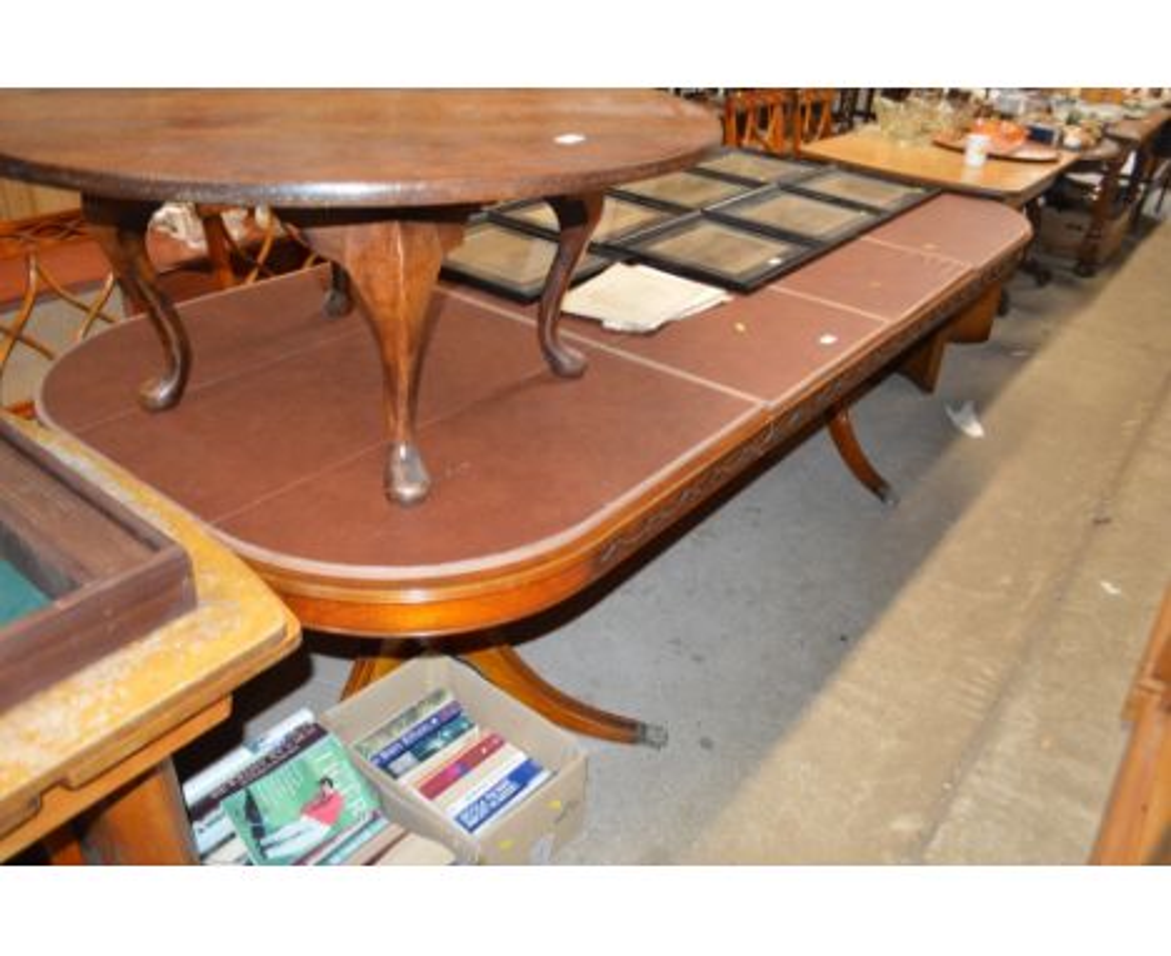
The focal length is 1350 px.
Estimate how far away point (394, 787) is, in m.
2.278
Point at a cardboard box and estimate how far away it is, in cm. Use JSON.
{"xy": [494, 714], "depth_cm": 245.9}
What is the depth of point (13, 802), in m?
1.482
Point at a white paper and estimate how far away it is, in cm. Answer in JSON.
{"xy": [641, 299], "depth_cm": 267.7}
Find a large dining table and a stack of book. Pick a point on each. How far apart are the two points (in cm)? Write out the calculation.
Large dining table: pixel (519, 436), depth ≈ 219.0 cm
Stack of book: pixel (296, 807), depth ≈ 222.3 cm
Difference across the image ≈ 71.2 cm
Depth difference = 222.3 - 219.0 = 3.3 cm
Distance = √(difference across the image² + depth difference²) = √(71.2² + 3.3²) = 71.3 cm
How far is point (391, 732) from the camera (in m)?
2.429
